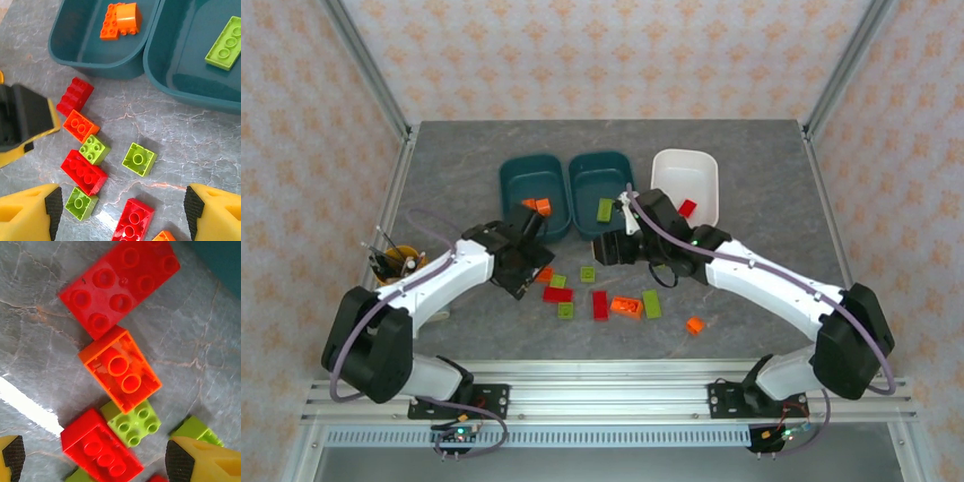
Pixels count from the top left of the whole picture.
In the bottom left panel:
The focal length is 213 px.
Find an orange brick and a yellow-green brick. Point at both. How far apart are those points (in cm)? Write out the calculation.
Orange brick: pixel (119, 370), depth ≈ 13.0 cm
Yellow-green brick: pixel (134, 422), depth ≈ 15.0 cm
Difference in the image plane ≈ 4.0 cm
Depth difference = 15.0 - 13.0 = 2.0 cm
Straight-line distance = √(difference in the image plane² + depth difference²) = √(4.0² + 2.0²) = 4.5 cm
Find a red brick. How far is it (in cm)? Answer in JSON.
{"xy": [119, 283], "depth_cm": 11.2}
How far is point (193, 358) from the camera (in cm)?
16.7
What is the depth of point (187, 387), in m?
0.18
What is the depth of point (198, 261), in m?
0.14
